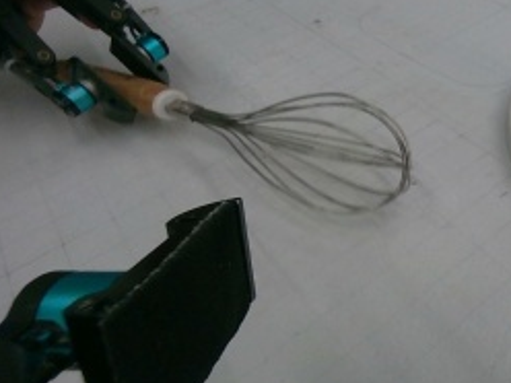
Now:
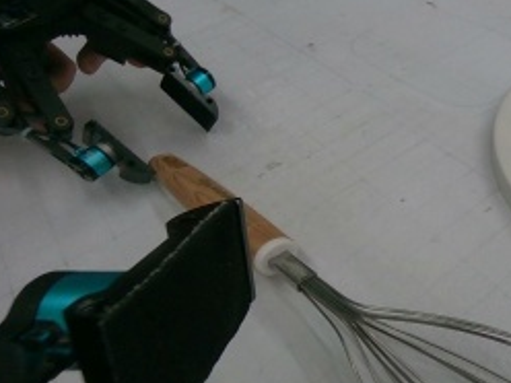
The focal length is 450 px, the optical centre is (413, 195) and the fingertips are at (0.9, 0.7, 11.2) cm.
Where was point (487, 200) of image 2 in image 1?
[503, 184]
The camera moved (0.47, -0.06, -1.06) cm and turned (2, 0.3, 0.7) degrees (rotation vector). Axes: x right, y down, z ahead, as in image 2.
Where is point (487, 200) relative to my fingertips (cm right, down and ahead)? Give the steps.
Match in image 1: (503, 184)
Lens distortion: small
With the camera's turn undone = (503, 184) rotated by (-2, -0.3, -0.7) degrees = (500, 199)
Disparity in x = 500 − 487 = 13 px
Pixels from centre = 500 − 413 = 87 px
Depth = (focal length × move right − pixels from centre × move ahead) / disparity = (450 × 0.47 − 87 × (-1.06)) / 13 = (211.5 − (-92.22)) / 13 = 303.72 / 13 = 23.4 cm
Right of the camera = (x − centre x) × depth / focal length = (487 − 413) × 23.4 / 450 = 3.8 cm
Down from the camera = (y − centre y) × depth / focal length = (200 − 195) × 23.4 / 450 = 0.3 cm
From the fingertips = (right, down, depth) − fingertips = (3.8, 0.3, 23.4) − (0.9, 0.7, 11.2) = (2.9, -0.4, 12.2) cm
If I closed now, would that point be between the fingertips? no
